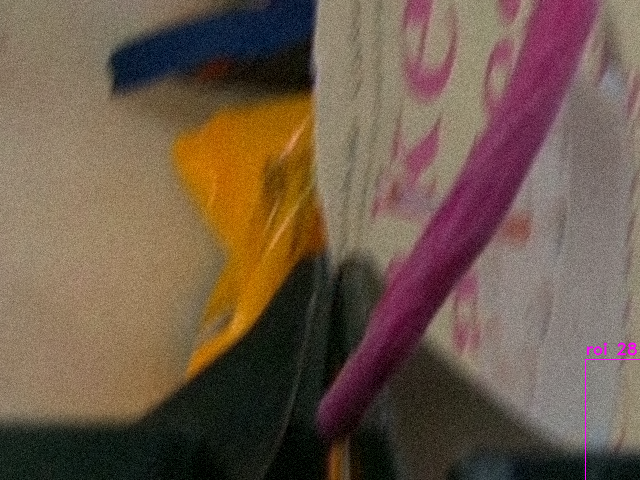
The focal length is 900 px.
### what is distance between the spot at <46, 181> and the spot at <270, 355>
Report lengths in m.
0.204 m

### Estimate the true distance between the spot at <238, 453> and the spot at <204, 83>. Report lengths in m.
0.232 m

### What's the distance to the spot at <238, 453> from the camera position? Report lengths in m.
0.073 m

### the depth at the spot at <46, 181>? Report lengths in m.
0.284 m

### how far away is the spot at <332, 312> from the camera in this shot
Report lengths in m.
0.118 m

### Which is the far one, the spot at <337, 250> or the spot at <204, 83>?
the spot at <204, 83>

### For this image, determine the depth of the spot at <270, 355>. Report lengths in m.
0.099 m

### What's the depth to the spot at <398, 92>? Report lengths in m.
0.156 m

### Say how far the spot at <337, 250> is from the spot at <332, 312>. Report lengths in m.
0.022 m

